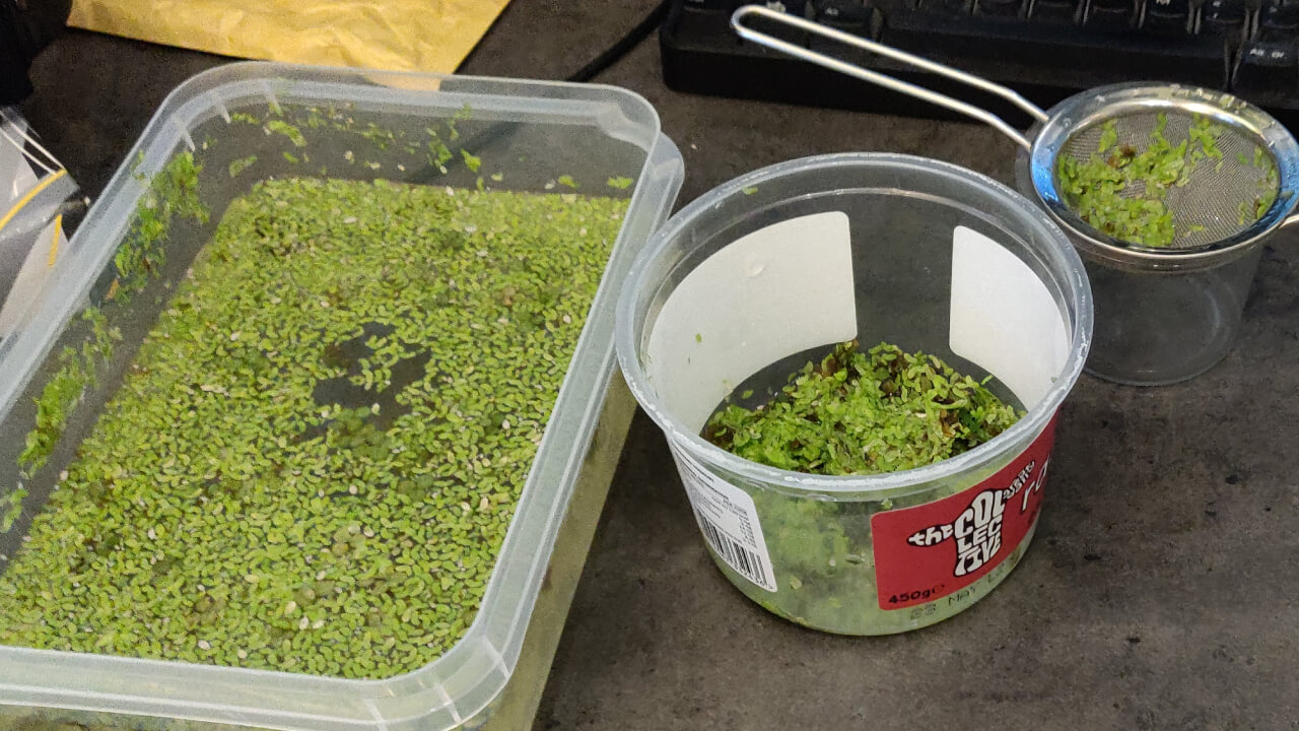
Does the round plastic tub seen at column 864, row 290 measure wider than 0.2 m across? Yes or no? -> No.
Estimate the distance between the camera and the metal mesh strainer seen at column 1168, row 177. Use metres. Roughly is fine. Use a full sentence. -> The camera is separated from the metal mesh strainer seen at column 1168, row 177 by 0.49 m.
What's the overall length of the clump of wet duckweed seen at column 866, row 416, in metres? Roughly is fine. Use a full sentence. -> In real life, the clump of wet duckweed seen at column 866, row 416 is about 0.08 m long.
